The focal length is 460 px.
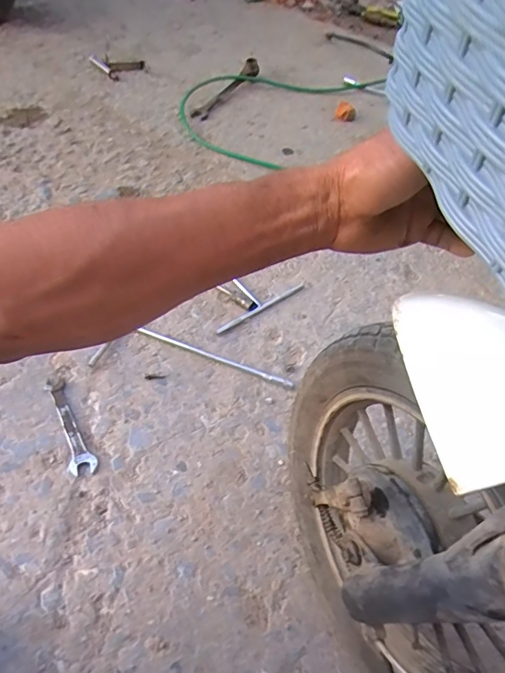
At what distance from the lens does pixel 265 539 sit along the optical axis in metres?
0.580

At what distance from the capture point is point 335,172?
11.65 inches

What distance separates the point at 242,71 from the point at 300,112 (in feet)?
0.659

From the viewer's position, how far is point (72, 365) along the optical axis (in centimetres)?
69.7

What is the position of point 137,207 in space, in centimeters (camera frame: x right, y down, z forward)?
(-7.2, -8.1, 28.9)

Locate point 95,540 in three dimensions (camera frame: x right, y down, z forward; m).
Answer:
(-0.191, 0.248, 0.565)

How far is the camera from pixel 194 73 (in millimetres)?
1149

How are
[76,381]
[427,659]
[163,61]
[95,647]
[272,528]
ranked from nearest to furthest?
[427,659] < [95,647] < [272,528] < [76,381] < [163,61]

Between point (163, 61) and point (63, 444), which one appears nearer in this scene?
point (63, 444)

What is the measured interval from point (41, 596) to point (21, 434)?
0.673ft

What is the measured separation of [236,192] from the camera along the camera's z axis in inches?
11.71

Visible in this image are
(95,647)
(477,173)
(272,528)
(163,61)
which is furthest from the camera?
(163,61)

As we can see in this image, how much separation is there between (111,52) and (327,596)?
1271mm

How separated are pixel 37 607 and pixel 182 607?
0.529 feet

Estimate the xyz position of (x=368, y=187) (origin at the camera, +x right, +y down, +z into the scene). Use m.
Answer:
(0.073, -0.094, 0.293)

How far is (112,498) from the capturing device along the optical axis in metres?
0.597

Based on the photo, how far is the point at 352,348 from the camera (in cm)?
41.3

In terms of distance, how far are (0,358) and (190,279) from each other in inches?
5.24

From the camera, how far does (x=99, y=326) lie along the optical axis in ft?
1.003

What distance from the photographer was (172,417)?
66.4cm

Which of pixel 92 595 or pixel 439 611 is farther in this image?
pixel 92 595

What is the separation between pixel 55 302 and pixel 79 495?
1.320 ft

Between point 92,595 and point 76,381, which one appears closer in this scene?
point 92,595
